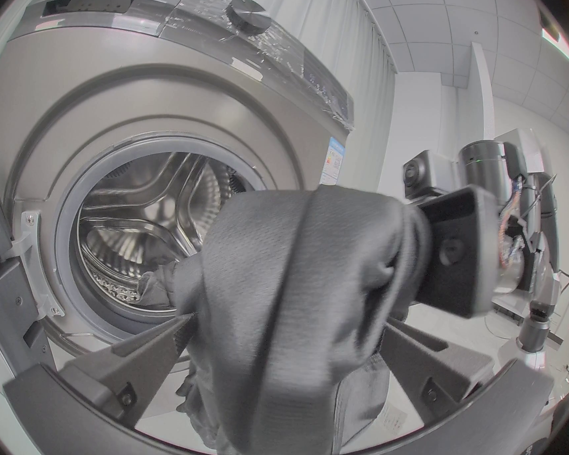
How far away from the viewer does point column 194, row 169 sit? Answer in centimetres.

41.5 centimetres

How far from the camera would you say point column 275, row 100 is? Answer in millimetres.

200 millimetres

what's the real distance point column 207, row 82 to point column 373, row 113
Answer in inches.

82.6 inches

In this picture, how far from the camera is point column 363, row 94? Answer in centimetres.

132.3 centimetres

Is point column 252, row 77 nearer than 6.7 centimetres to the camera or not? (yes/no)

no

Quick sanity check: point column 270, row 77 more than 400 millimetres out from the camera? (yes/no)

no

